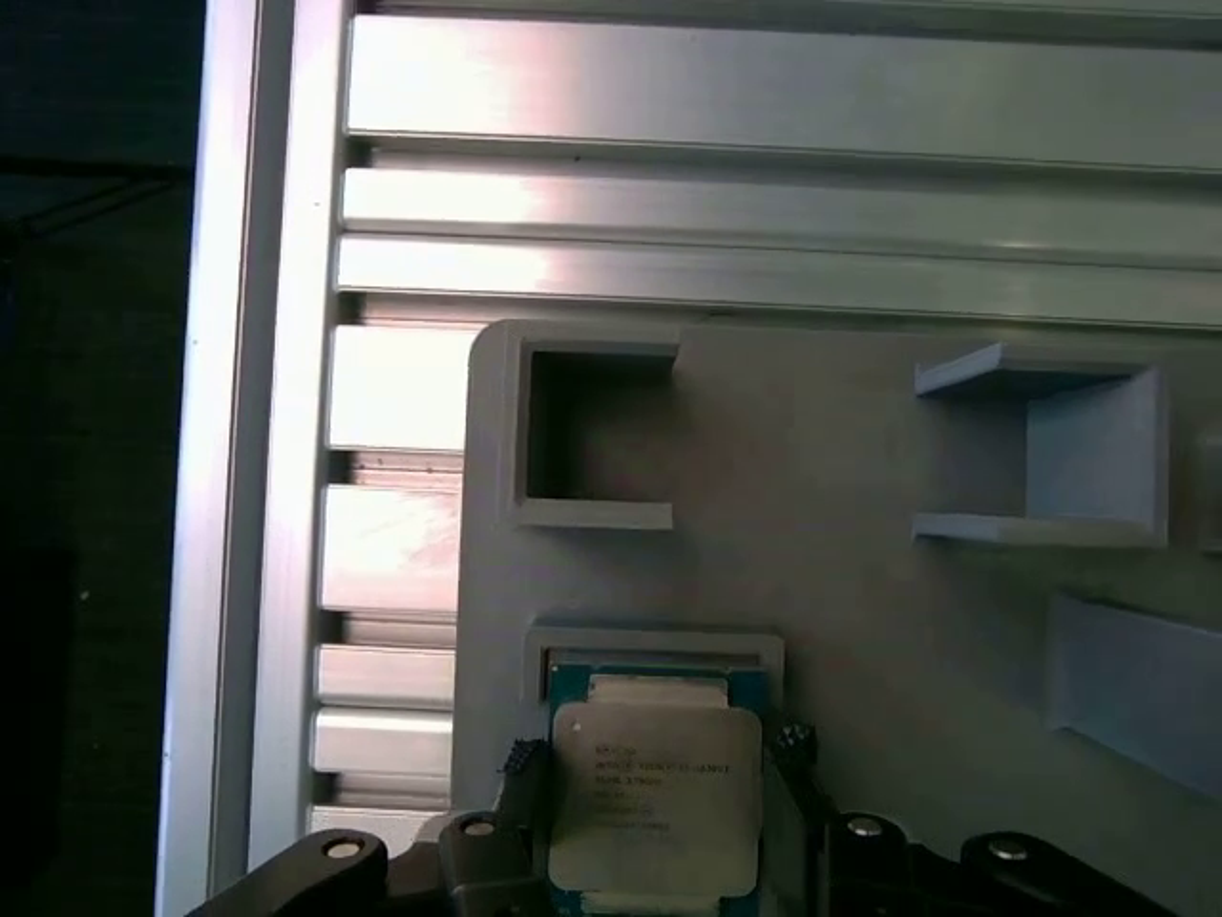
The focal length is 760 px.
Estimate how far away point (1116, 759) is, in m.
0.179
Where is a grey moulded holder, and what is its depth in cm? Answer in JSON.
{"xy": [1093, 411], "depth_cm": 15.6}
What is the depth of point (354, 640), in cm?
19.1
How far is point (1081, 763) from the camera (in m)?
0.179
